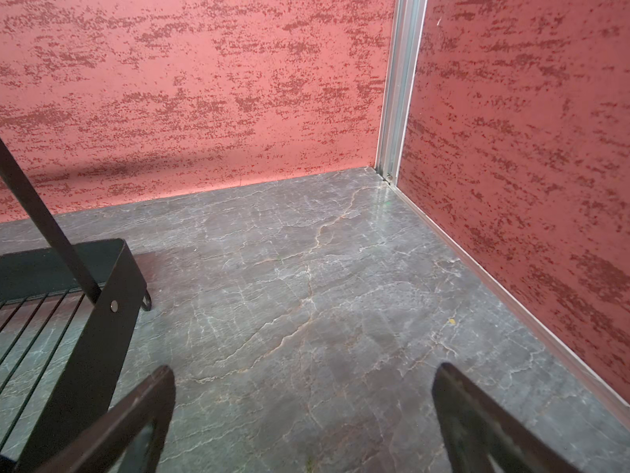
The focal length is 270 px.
Looking at this photo, what's the depth of point [143, 344]? Answer: The camera's distance to point [143, 344] comes out to 22.4 cm.
Check which of point [409, 405] and point [60, 43] is farther from the camera. Answer: For point [409, 405] versus point [60, 43], the deeper object is point [60, 43].
Can you measure point [178, 21] to point [36, 19]? Answer: The Euclidean distance from point [178, 21] to point [36, 19] measures 15.7 cm.
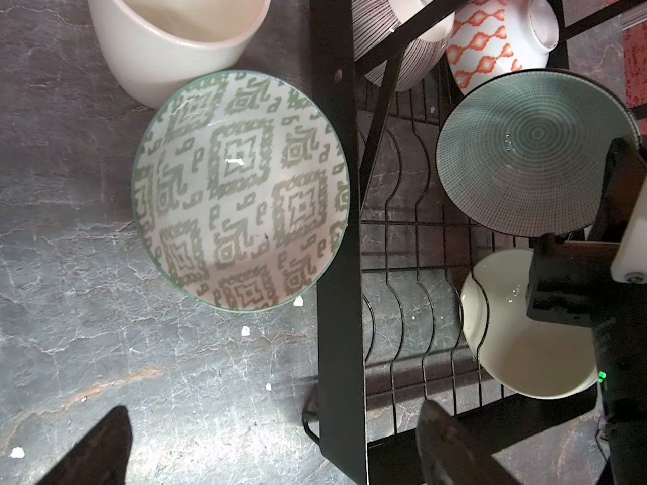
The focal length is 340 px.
Looking at this photo, what's the depth of point [477, 304]? Answer: The camera's distance to point [477, 304] comes out to 36.4 cm.
Check which of point [627, 323] and point [222, 453] is farther from the camera. Answer: For point [627, 323] versus point [222, 453], the deeper object is point [222, 453].
Can you measure point [418, 285] to point [496, 37]? Answer: The Euclidean distance from point [418, 285] to point [496, 37] measures 22.2 cm.
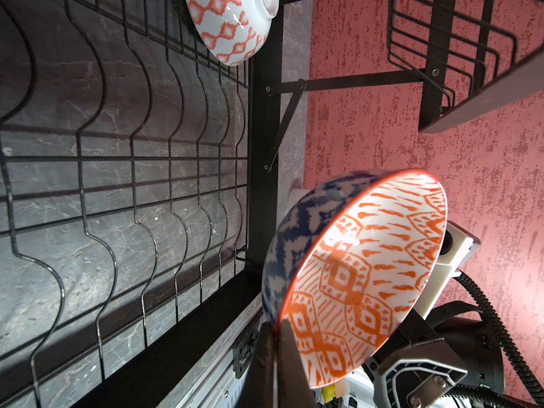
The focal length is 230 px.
Looking at this photo, what's the depth of point [70, 230]? Answer: The camera's distance to point [70, 230] comes out to 16.9 cm.
Check which of point [487, 256] and point [72, 21] is farther from the camera. Answer: For point [487, 256] versus point [72, 21], the deeper object is point [487, 256].
Can you measure point [430, 353] to point [70, 230]? Answer: The Euclidean distance from point [430, 353] to point [70, 230] measures 26.6 cm.
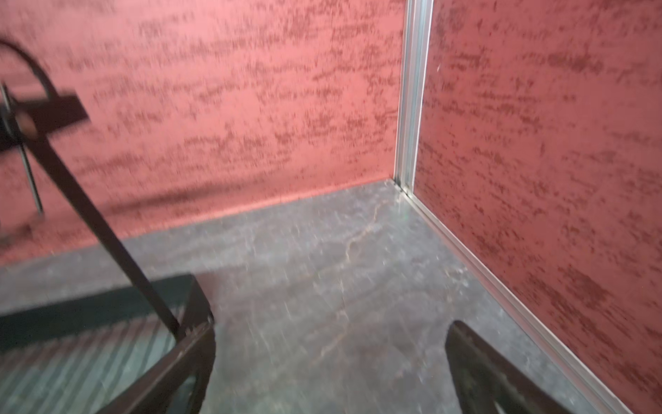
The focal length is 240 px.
Looking at this photo, what's the depth of point [270, 191]? Answer: The camera's distance to point [270, 191] comes out to 49.1 cm.
Check which of point [94, 397] and point [293, 137] is farther from the camera. Answer: For point [94, 397] versus point [293, 137], the deeper object is point [293, 137].
Can you measure point [293, 137] to point [101, 383]? Answer: The Euclidean distance from point [293, 137] to point [101, 383] measures 39.1 cm.
